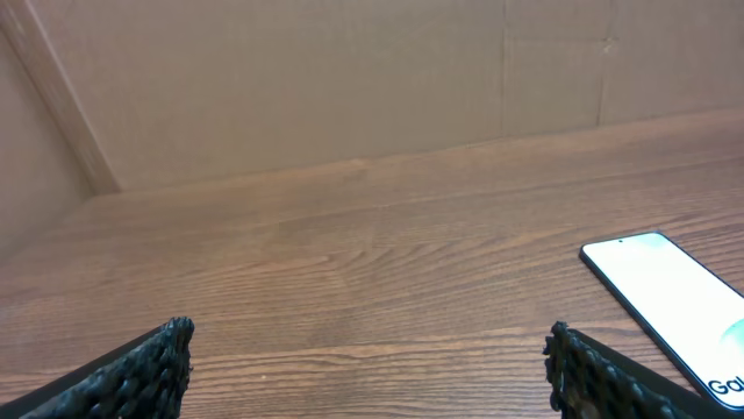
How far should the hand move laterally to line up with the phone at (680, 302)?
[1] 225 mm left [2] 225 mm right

2

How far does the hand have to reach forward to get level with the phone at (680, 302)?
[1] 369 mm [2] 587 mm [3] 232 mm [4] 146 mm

4

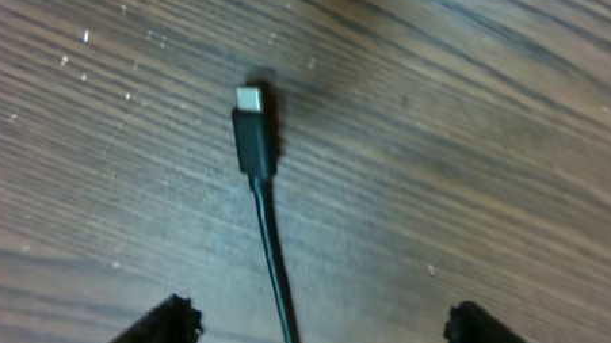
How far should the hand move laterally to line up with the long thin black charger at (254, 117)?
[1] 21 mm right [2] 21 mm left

2

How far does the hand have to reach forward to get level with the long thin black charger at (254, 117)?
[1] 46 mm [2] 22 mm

1

